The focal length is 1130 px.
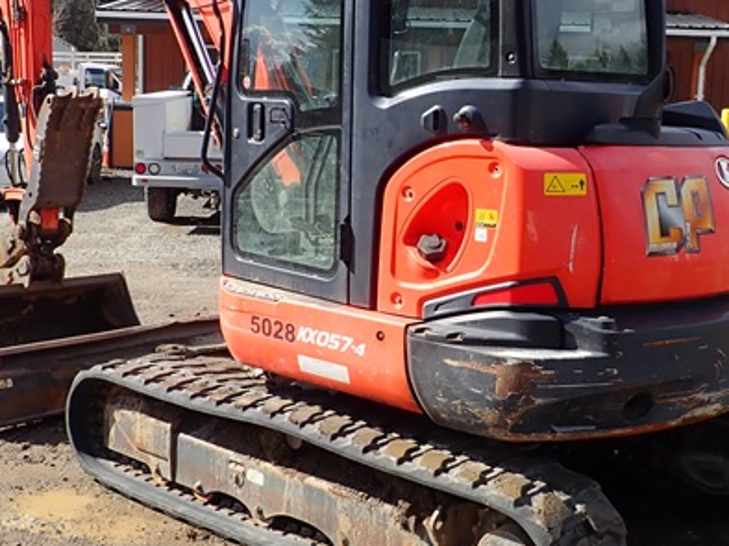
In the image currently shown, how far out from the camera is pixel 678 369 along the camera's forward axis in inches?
154

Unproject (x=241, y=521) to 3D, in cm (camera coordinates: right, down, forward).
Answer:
(-52, 104, 479)

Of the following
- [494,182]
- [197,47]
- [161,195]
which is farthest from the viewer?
[161,195]

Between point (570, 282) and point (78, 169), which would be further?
point (78, 169)

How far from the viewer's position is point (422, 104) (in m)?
3.89

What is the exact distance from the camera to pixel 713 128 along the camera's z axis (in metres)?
4.66

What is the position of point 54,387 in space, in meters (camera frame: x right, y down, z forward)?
(-1.65, 0.61, 6.02)

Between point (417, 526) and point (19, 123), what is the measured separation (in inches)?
163

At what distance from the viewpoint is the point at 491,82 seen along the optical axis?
376 cm

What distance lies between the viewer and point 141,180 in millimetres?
13568

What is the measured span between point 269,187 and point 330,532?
1.39 meters

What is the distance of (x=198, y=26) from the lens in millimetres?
5742

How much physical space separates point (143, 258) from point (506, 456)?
8.08m

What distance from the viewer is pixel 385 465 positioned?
4000 millimetres

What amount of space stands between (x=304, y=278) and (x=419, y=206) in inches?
27.0

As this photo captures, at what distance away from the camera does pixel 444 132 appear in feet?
12.6

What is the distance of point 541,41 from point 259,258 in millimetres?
1513

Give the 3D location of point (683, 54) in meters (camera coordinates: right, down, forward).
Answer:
(5.47, -3.74, 19.21)

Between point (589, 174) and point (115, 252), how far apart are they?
28.9ft

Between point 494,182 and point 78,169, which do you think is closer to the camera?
point 494,182

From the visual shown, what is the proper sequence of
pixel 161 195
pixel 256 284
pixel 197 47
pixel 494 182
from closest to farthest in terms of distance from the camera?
pixel 494 182 < pixel 256 284 < pixel 197 47 < pixel 161 195

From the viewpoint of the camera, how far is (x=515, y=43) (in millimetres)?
3730

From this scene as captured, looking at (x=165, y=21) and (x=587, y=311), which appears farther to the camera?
(x=165, y=21)
